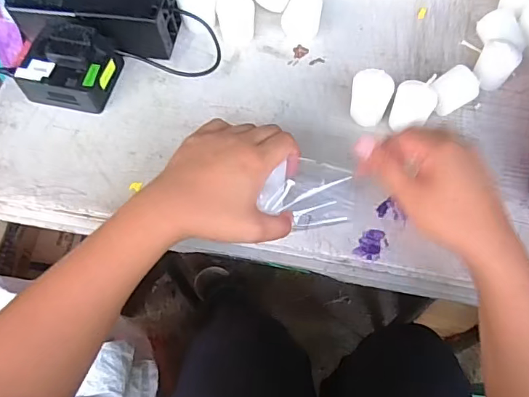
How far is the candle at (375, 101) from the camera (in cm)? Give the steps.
Edge pixels: (372, 68), (372, 127)
Physical span ≈ 5.7 cm
Span in the image = 127 − 68 = 59 px
Focal length ≈ 470 px
Distance = focal length × physical span / span in the image = 470 × 5.7 / 59 = 45.4 cm
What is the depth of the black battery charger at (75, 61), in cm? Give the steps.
Edge pixels: (28, 48), (114, 88)
Physical span ≈ 9.3 cm
Span in the image = √((114 − 28)² + (88 − 48)²) = 95 px
Distance = focal length × physical span / span in the image = 470 × 9.3 / 95 = 46.0 cm
